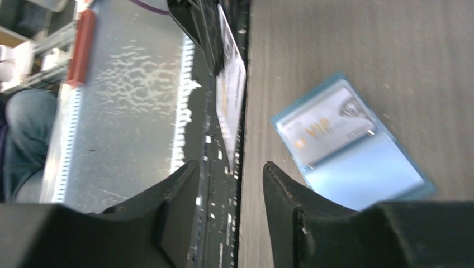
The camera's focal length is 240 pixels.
On the screen, to get to the card holder at column 358, row 167, which vertical direction does the white VIP card at column 330, row 122 need to take?
A. down
B. up
A.
Is the measured width of the white VIP card at column 330, row 122 above 0.12 m?
A. No
B. Yes
A.
